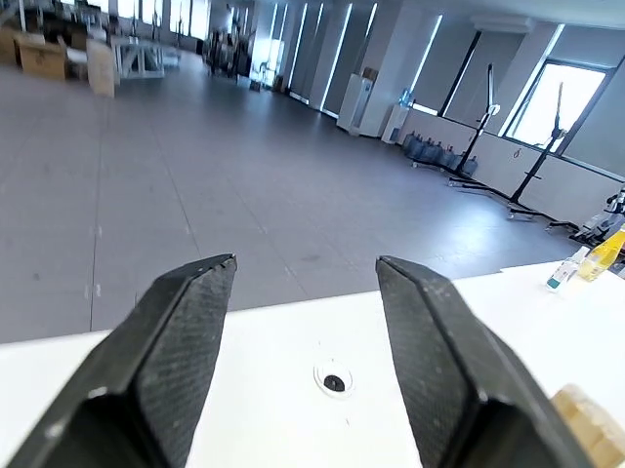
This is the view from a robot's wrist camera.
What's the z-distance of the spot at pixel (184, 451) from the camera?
6.4 cm

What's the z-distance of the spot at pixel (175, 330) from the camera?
6.2 cm

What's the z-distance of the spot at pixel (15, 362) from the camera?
30.5 cm

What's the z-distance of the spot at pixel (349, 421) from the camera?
36.1 cm

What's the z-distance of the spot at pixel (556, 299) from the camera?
80.7 cm

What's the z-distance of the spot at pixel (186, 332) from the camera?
6.6 cm

